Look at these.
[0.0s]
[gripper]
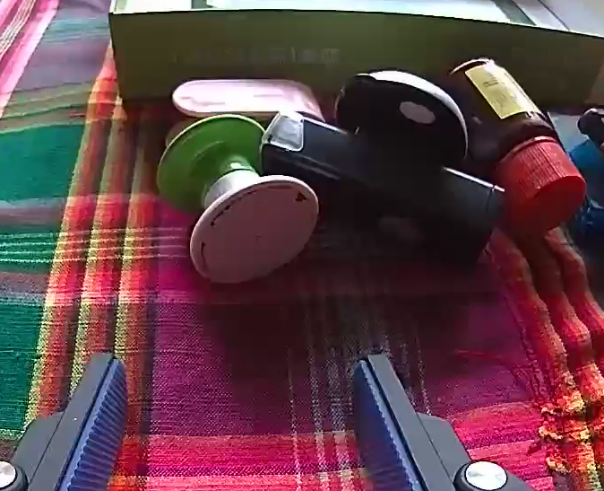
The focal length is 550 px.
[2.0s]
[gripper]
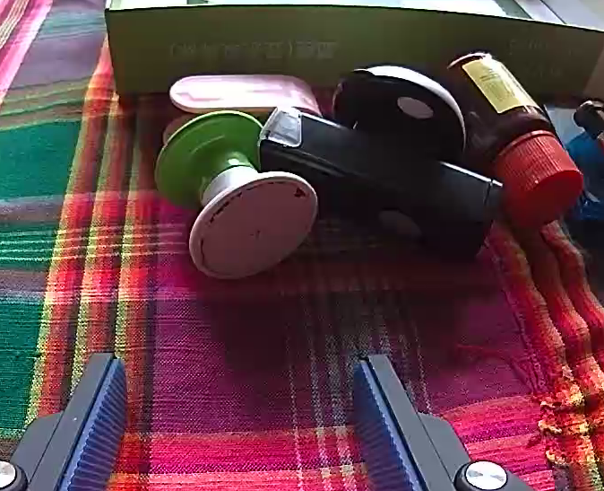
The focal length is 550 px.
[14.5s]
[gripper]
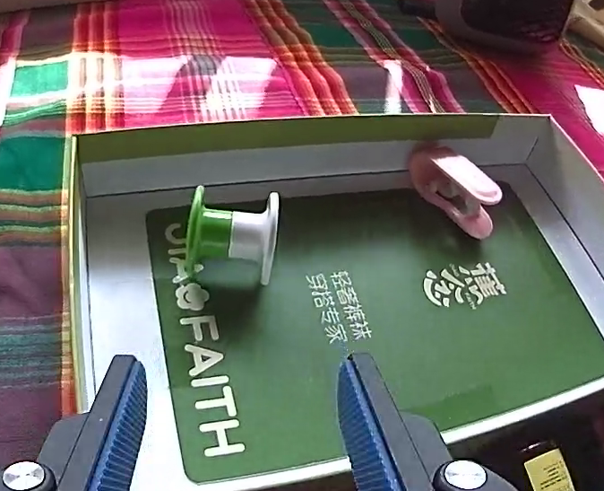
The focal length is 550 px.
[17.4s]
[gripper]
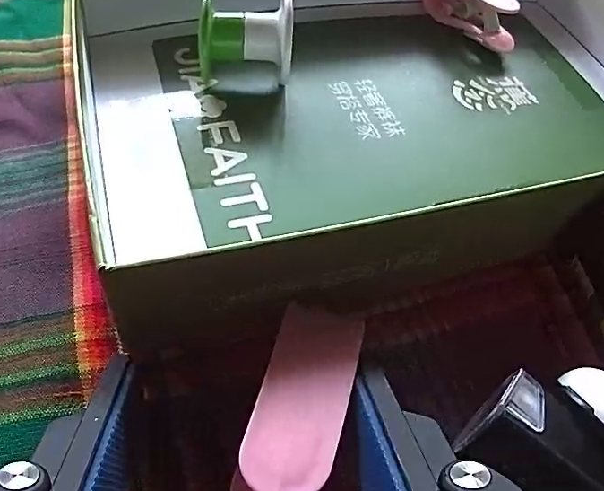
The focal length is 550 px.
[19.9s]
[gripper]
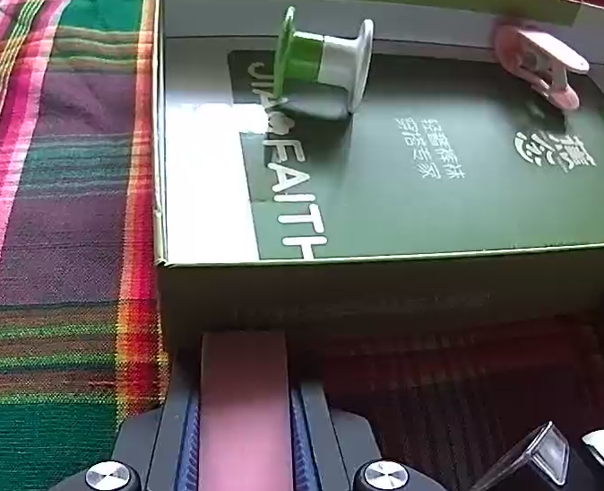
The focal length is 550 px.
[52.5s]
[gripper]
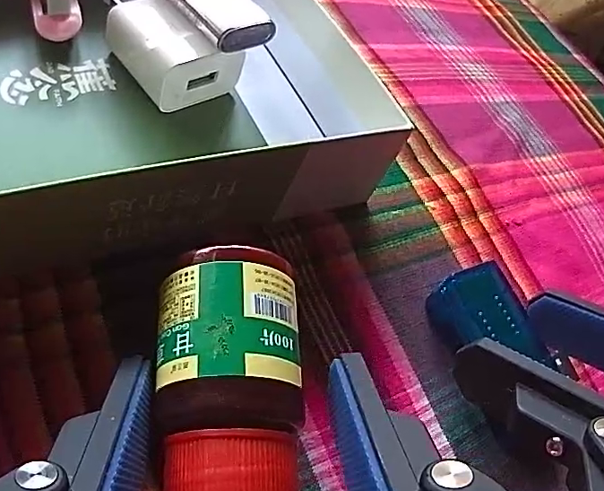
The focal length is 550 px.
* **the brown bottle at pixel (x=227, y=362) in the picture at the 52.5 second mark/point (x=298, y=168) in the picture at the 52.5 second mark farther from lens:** point (x=298, y=168) in the picture at the 52.5 second mark
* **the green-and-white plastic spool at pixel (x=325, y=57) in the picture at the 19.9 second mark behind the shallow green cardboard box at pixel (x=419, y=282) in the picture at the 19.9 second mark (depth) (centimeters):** 5.8
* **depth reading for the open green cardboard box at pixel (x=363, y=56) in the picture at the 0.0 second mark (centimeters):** 19.6
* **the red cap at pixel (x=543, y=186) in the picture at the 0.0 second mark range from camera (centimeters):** 14.8
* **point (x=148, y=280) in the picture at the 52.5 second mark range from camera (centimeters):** 14.2
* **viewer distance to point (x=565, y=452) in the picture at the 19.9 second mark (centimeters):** 10.5
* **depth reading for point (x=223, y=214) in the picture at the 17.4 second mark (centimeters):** 15.7
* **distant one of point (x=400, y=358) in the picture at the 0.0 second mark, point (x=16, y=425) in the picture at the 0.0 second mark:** point (x=400, y=358) in the picture at the 0.0 second mark
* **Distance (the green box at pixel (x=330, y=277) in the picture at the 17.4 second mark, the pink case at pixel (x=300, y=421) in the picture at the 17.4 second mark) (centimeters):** 3.6
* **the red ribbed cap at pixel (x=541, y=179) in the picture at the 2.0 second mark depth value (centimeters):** 14.9
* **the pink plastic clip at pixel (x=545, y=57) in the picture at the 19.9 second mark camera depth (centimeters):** 21.9
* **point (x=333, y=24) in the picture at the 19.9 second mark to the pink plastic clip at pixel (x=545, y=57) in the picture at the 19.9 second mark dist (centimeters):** 9.6
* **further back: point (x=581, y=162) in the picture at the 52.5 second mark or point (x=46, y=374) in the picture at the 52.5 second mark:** point (x=581, y=162) in the picture at the 52.5 second mark
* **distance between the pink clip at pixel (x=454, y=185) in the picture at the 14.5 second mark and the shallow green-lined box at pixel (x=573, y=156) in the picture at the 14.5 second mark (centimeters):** 7.4
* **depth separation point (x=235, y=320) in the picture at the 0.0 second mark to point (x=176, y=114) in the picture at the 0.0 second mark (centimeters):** 5.3
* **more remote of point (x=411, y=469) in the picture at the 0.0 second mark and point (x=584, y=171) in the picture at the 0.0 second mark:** point (x=584, y=171) in the picture at the 0.0 second mark
